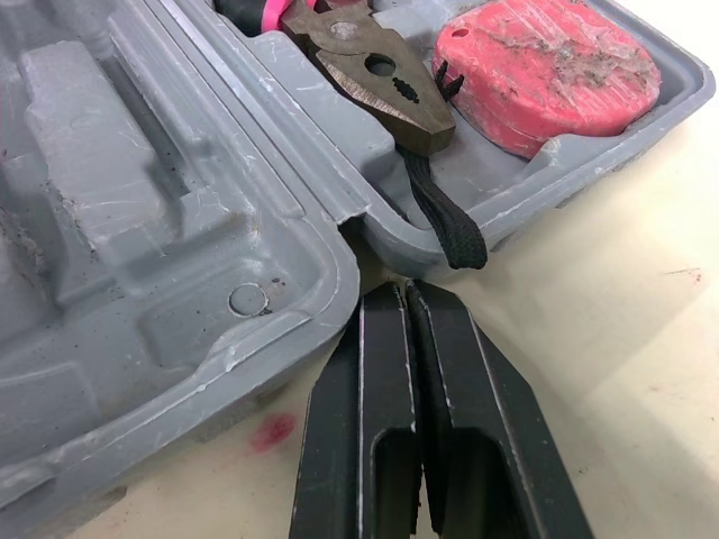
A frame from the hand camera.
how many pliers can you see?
There is one pair of pliers.

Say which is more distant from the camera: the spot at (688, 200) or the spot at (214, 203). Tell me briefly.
Probably the spot at (688, 200).

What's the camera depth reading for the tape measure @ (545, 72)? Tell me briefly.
0.11 m or so.

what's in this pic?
An open grey plastic tool case with pliers and a worn pink tape measure in it, with black gripper fingers in front.

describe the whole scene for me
A scuffed grey molded case lies open on a pale, stained surface. The left half has empty molded recesses, while the right half holds metal-jawed pliers and a dirty pink tape measure with a black strap. Two black gripper fingers reach in from the bottom, close together near the case's hinge.

